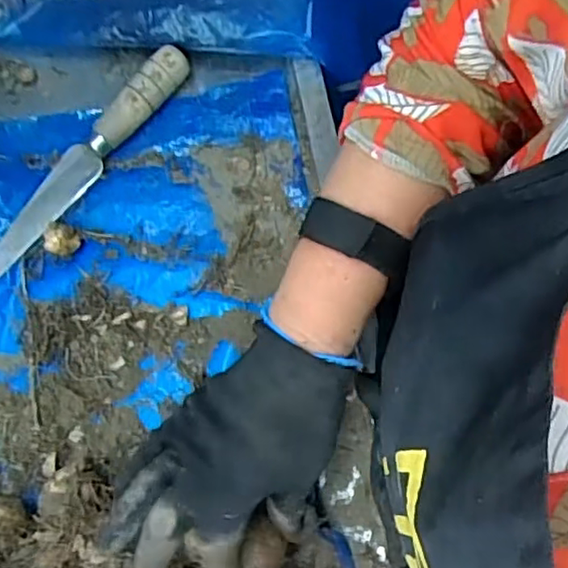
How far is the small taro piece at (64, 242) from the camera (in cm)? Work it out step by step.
Endpoints: (42, 240), (82, 240)
Physical size ≈ 2.8 cm
Size in pixels = 82 - 42 = 40 px
Focal length ≈ 640 px
Distance from the camera = focal length × physical size / size in pixels = 640 × 2.8 / 40 = 44.8 cm
